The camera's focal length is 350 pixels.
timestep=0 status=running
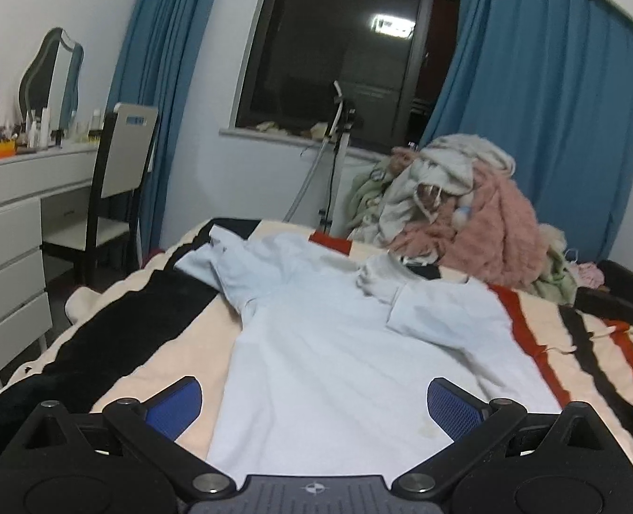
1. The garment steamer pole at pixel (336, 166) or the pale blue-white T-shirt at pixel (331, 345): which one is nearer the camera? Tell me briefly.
The pale blue-white T-shirt.
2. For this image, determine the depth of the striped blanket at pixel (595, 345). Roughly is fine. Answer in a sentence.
It's 0.6 metres away.
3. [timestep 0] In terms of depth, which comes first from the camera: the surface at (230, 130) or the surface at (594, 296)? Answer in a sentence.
The surface at (594, 296) sits closer.
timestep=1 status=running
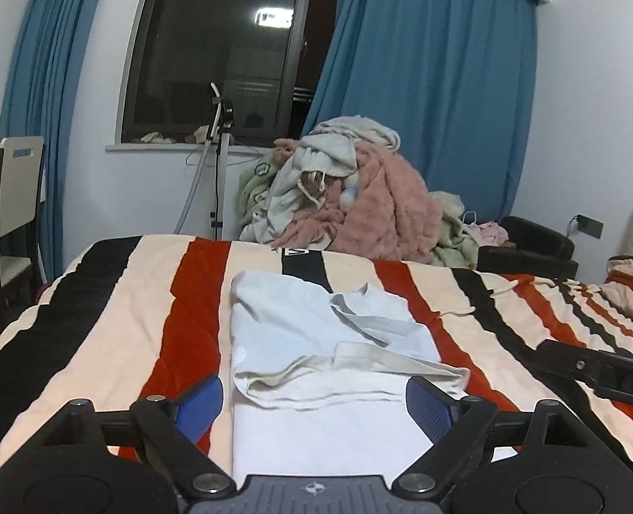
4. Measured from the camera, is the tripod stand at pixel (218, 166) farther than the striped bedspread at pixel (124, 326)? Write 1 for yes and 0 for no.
1
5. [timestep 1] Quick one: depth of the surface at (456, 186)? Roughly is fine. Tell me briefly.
Estimated at 2.0 metres.
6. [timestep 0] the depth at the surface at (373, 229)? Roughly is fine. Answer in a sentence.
I'd say 1.4 metres.
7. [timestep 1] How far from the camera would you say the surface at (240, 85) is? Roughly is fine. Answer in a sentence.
I'd estimate 1.7 metres.
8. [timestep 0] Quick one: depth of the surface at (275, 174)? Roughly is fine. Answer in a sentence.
The camera is 1.8 metres from the surface at (275, 174).
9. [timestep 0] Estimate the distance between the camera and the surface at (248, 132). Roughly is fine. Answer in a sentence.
The camera is 1.8 metres from the surface at (248, 132).
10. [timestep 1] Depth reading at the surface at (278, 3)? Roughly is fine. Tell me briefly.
Close to 1.6 metres.
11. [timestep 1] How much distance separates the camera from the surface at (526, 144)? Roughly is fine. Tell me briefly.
Somewhere near 1.9 metres.
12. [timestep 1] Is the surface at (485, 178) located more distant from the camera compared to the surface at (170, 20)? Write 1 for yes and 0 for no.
1
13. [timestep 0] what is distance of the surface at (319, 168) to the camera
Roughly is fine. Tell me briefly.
1.6 metres or so.
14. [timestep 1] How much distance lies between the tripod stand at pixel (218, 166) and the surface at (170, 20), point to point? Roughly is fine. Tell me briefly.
Straight line: 1.1 metres.
